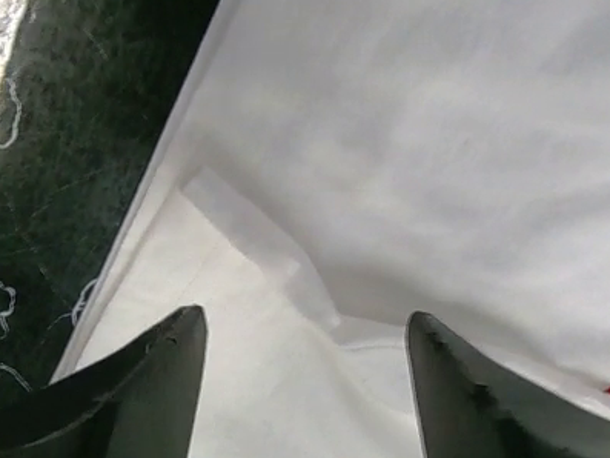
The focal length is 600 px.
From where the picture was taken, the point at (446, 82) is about 0.166 meters away.
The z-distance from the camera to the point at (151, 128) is 0.162 meters.
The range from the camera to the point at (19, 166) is 0.162 meters.
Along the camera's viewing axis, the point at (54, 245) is 0.178 meters out.
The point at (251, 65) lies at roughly 0.155 meters from the camera.
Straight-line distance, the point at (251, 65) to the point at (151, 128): 0.032 meters.
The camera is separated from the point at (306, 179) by 0.176 meters.
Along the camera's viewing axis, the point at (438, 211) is 0.189 meters out.
